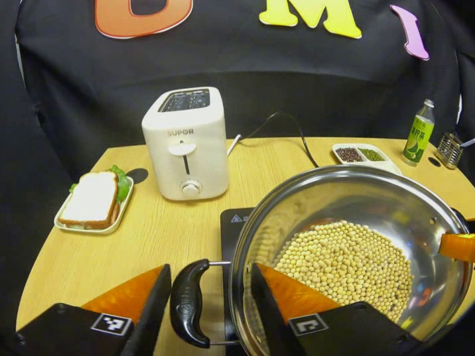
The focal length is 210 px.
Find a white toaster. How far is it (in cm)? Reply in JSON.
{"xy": [184, 128], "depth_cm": 25.8}
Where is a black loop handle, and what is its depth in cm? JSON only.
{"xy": [187, 299], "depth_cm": 11.0}
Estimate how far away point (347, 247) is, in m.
0.191
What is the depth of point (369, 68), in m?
0.446
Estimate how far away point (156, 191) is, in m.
0.374
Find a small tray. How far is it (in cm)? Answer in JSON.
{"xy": [72, 228], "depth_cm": 27.6}
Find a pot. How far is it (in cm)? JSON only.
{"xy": [364, 195], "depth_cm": 20.5}
